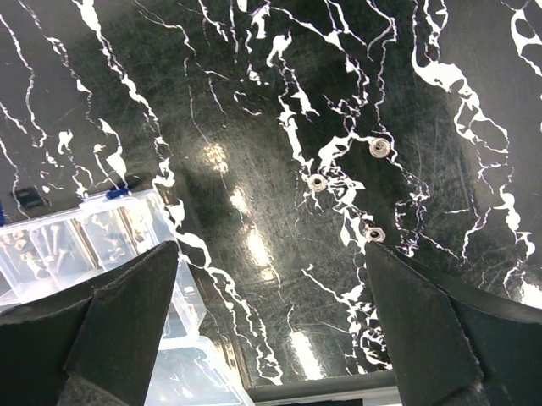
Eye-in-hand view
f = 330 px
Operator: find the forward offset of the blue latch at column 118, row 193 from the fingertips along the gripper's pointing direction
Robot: 96 mm
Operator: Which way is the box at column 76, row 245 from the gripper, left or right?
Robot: left
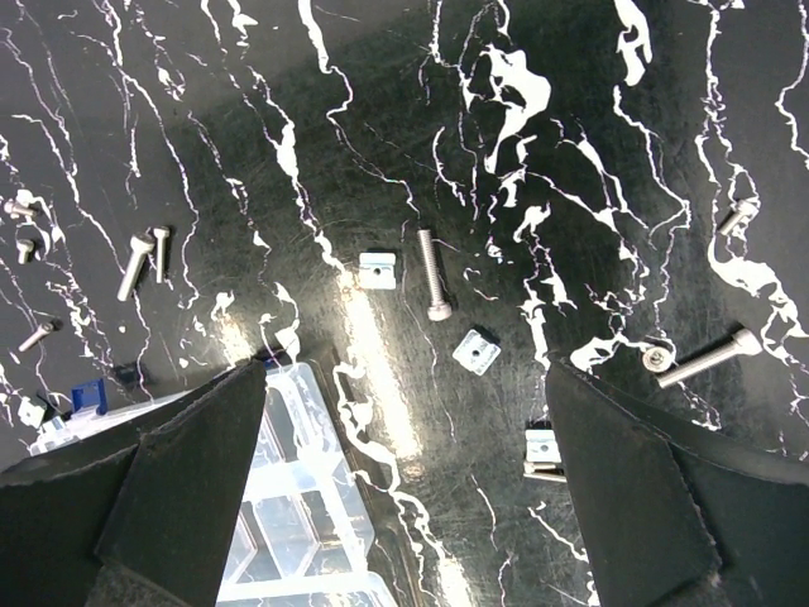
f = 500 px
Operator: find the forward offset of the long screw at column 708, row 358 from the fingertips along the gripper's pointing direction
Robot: 56 mm
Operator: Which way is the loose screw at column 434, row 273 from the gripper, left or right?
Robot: right
